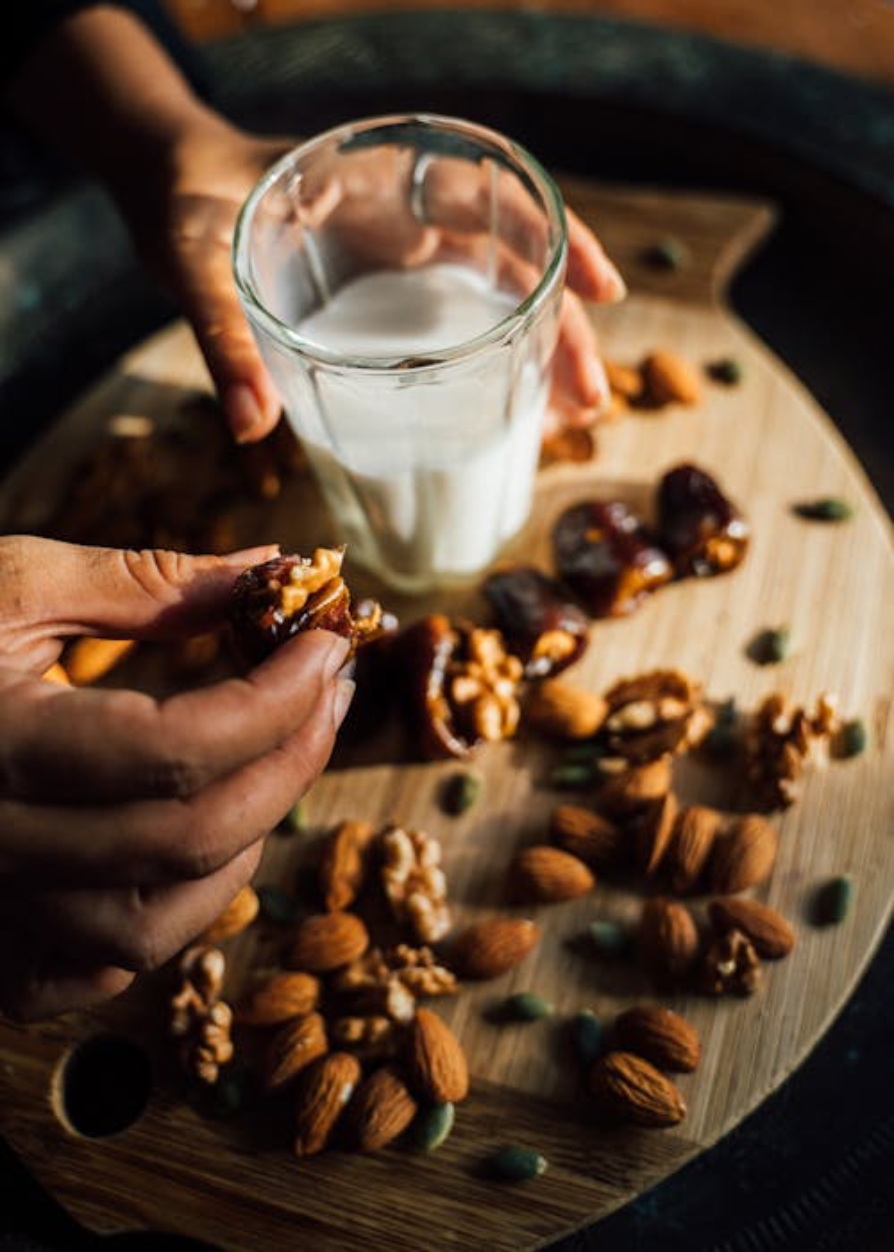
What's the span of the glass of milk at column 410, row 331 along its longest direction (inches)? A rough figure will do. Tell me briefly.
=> I'd guess 5 inches.
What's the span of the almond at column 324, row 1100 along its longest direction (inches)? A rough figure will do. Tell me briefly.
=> I'd guess 1 inch.
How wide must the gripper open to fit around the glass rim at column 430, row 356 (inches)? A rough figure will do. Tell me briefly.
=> Maybe 3 inches.
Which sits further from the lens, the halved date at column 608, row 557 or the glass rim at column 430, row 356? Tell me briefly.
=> The halved date, by depth.
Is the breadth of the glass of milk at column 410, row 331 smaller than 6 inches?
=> Yes.
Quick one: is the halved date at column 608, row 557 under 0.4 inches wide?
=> No.
